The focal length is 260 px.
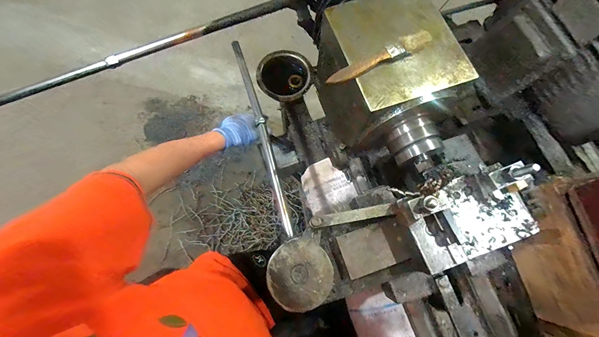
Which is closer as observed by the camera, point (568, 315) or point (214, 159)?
point (568, 315)

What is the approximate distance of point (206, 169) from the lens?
1.361 metres

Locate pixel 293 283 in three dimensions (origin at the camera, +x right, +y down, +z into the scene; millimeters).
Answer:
(-9, 170, 383)

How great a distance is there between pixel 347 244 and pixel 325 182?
202 mm

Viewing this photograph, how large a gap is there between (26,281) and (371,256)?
382mm

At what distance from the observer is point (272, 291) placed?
1.235ft

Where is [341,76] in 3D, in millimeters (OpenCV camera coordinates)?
(54, -117, 329)

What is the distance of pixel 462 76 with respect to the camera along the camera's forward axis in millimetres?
337

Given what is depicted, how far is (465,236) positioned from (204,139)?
463 mm

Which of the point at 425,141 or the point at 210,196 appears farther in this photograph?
the point at 210,196

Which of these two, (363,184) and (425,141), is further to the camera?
(363,184)

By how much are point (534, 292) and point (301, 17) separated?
2.309 ft

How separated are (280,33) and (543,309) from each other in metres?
1.738

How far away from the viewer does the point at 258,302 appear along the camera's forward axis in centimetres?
50.6

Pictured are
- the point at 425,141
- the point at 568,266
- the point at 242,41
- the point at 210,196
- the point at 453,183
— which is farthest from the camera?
the point at 242,41

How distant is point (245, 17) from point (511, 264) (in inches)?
29.02

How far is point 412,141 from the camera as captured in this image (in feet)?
1.204

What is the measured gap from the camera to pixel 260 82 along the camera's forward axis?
0.640 metres

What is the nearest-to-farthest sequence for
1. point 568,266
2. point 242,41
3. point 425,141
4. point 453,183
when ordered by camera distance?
point 425,141 < point 453,183 < point 568,266 < point 242,41

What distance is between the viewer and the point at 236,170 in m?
1.372

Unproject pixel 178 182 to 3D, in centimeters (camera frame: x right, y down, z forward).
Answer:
(-61.8, 6.9, 132.2)

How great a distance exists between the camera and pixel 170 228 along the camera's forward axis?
126.6 cm

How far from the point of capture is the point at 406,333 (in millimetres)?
480
